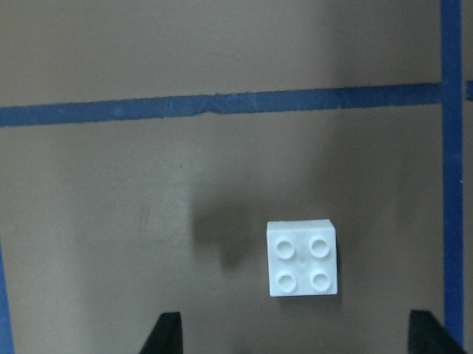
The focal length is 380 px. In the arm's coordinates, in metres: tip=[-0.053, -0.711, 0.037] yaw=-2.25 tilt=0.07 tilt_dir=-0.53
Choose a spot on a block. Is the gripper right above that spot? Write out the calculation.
Block: pixel (301, 247)
Going straight down, the gripper lands at: (295, 299)
Offset right in the picture ≈ 0.003 m
Offset up in the picture ≈ 0.025 m
Picture right, in the arm's axes = (cos(yaw), sin(yaw)) = (cos(-2.25), sin(-2.25)) = (-0.628, -0.778)
Picture up, in the arm's axes = (-sin(yaw), cos(yaw)) = (0.778, -0.628)
Move = offset right × picture right + offset up × picture up = 0.003 × (-0.628, -0.778) + 0.025 × (0.778, -0.628) = (0.018, -0.018) m
New position = tip + move = (-0.053, -0.711) + (0.018, -0.018) = (-0.035, -0.729) m
Length of the move = √(0.018² + (-0.018)²) = 0.025 m
Lined up (within 0.02 m)? 0.025 ≥ 0.02, so no
